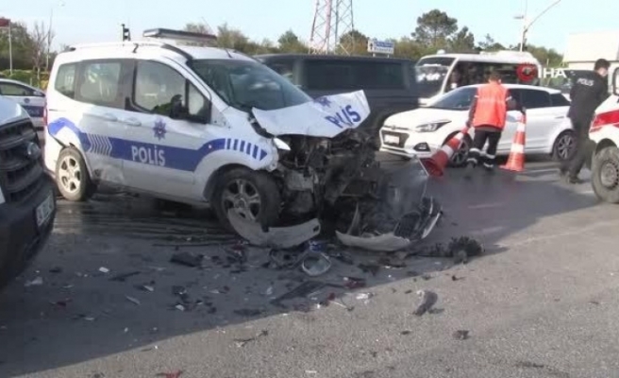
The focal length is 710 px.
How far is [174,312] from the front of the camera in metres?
4.95

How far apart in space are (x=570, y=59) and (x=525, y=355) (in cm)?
4665

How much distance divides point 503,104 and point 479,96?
16.0 inches

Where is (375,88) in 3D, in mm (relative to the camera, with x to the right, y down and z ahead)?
(1319, -2021, 14219)

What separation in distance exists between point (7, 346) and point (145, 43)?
4298mm

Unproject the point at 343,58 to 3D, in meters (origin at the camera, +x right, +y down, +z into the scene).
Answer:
(0.68, -2.58, 13.98)

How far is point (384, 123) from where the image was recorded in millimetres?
13375

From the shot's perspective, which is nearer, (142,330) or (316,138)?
(142,330)

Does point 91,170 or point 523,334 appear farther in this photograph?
point 91,170

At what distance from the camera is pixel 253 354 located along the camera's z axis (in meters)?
4.25

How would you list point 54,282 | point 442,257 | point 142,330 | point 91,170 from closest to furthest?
point 142,330 → point 54,282 → point 442,257 → point 91,170

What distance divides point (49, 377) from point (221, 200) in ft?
10.5

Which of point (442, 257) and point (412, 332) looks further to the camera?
point (442, 257)

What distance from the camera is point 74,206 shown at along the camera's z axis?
8297 millimetres

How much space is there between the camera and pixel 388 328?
15.5ft

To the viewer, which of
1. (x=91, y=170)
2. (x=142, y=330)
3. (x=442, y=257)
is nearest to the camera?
(x=142, y=330)

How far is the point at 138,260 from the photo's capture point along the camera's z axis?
6.14 meters

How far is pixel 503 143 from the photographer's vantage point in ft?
42.9

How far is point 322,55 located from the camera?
1374cm

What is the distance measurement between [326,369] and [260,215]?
2.74m

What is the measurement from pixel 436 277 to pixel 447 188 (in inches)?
181

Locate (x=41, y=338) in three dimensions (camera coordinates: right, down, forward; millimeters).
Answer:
(-1682, 937, 4430)

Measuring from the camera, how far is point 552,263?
6.39 metres
